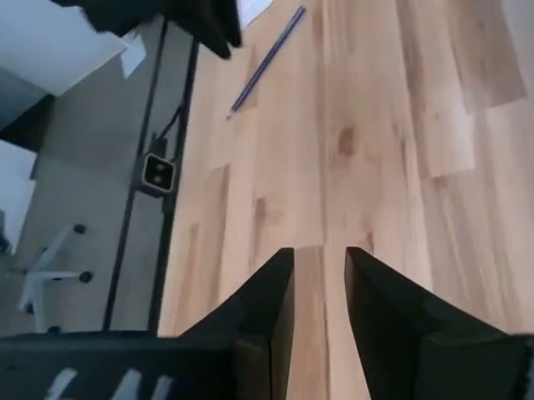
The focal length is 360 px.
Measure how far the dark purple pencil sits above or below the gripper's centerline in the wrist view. That's 0.109m up, gripper frame.
